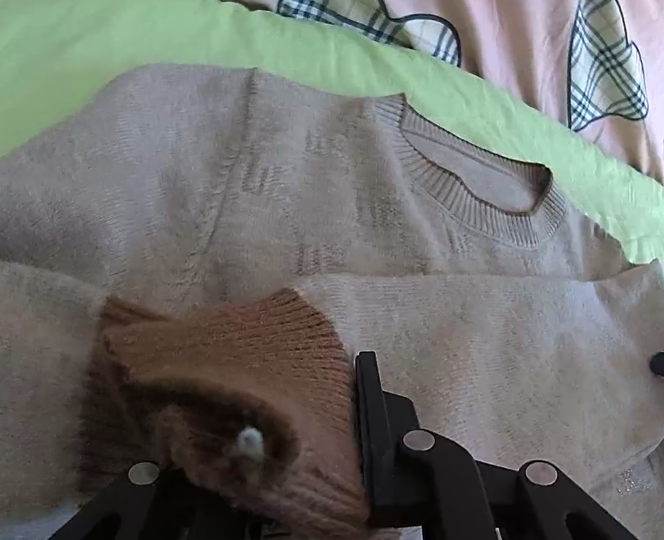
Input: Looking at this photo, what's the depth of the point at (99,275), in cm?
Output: It's about 11.7 cm away.
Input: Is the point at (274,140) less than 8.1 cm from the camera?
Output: No
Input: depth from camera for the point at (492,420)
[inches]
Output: Depth: 6.4 in.
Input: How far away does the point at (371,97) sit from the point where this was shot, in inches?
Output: Its depth is about 9.7 in.
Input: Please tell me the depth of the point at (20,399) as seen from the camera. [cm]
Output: Around 7.4 cm.
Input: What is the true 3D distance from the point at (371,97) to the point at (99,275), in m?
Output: Looks like 0.203 m.
